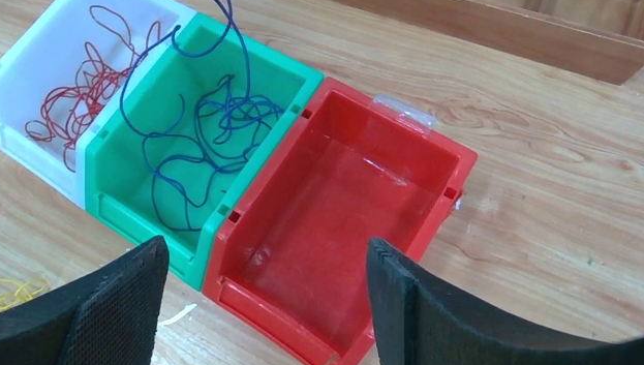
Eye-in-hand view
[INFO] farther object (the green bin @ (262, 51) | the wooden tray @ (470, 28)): The wooden tray.
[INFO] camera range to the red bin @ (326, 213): 37.2 cm.
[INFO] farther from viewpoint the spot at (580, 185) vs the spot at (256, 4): The spot at (256, 4).
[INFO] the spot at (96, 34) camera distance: 39.6 cm.
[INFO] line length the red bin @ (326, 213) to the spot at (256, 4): 23.2 cm.
